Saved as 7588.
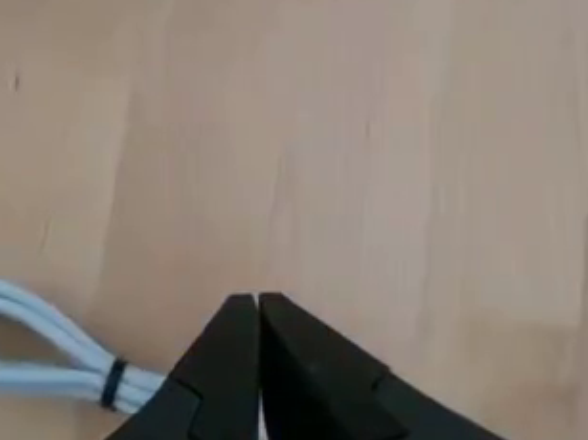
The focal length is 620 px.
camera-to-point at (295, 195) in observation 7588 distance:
18.1 cm
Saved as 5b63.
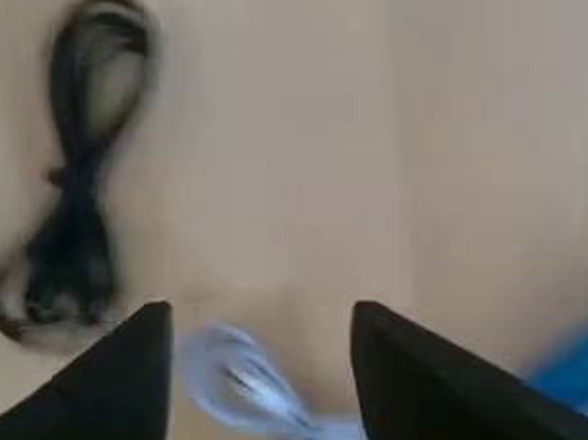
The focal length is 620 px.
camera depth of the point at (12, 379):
21.8 cm
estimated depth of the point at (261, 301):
24.3 cm
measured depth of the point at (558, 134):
26.7 cm
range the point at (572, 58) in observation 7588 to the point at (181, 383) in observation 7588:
17.2 cm
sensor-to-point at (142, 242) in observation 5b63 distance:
22.1 cm
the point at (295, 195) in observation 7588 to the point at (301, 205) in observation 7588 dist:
0.3 cm
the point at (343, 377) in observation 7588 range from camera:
7.5 cm
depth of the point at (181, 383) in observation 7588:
7.1 cm
